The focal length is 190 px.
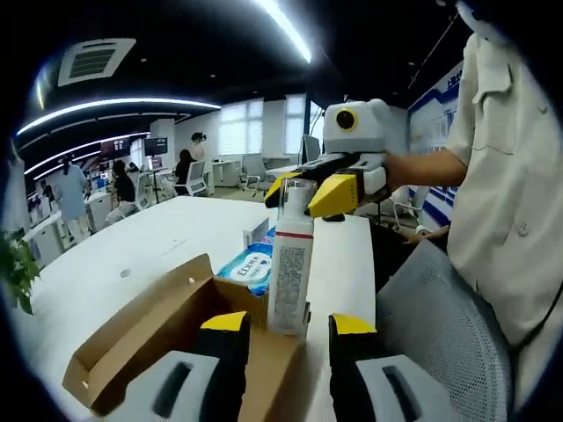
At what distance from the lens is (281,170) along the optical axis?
2259 mm

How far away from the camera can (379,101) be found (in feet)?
0.54

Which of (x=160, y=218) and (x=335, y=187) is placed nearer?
(x=335, y=187)

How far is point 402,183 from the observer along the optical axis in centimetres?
23.8

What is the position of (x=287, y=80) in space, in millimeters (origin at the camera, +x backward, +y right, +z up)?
(-3061, -66, 3225)

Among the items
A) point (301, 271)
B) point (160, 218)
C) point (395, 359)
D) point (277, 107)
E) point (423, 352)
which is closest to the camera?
point (395, 359)

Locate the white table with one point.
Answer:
(114, 264)

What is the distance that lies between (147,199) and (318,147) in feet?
8.53

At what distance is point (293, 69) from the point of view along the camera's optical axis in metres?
2.58

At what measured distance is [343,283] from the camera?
0.38 metres

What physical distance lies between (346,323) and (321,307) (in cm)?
25.5

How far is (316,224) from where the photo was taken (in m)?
0.68

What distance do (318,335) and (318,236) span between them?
1.190ft

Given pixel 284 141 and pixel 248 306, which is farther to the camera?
pixel 284 141

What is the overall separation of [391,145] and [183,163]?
3.04m

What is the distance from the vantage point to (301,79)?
3.00m

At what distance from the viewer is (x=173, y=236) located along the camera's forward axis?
559 millimetres

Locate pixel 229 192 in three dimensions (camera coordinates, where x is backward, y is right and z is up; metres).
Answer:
(-4.047, -1.404, 0.854)
